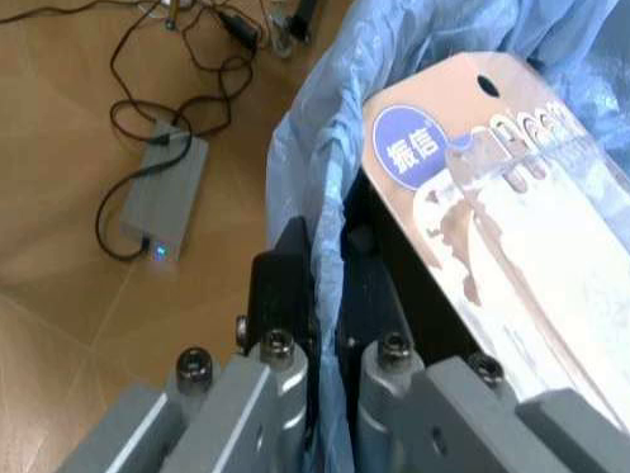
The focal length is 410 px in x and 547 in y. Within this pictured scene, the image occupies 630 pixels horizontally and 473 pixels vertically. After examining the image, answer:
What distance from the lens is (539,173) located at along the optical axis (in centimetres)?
12.3

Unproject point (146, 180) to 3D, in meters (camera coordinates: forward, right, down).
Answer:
(0.875, -0.373, -0.092)

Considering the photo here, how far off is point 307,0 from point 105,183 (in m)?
0.775

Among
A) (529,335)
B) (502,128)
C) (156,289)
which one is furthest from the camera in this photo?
(156,289)

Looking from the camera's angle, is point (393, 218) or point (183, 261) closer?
point (393, 218)

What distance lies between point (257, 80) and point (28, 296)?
775mm

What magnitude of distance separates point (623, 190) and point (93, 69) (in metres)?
1.120

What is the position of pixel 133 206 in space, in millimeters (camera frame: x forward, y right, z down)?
(837, -385, -48)

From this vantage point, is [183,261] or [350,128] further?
[183,261]

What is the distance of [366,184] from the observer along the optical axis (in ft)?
0.356

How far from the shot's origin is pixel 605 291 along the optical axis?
0.117 meters

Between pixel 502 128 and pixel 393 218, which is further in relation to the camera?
pixel 502 128

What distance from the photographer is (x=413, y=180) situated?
0.108 metres

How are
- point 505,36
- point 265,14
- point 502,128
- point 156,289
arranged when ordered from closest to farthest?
point 502,128
point 505,36
point 156,289
point 265,14

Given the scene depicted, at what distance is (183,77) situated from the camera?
1112 mm

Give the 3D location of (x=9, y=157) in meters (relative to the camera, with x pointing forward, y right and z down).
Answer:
(0.795, -0.636, -0.123)

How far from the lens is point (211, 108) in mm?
1105

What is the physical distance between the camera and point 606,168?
5.54 inches

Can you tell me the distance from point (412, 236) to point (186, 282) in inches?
31.80

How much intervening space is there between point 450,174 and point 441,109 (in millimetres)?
18

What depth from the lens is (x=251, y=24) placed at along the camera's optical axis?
4.382ft

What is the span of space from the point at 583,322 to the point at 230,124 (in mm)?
1069

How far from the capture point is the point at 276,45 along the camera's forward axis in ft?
4.312
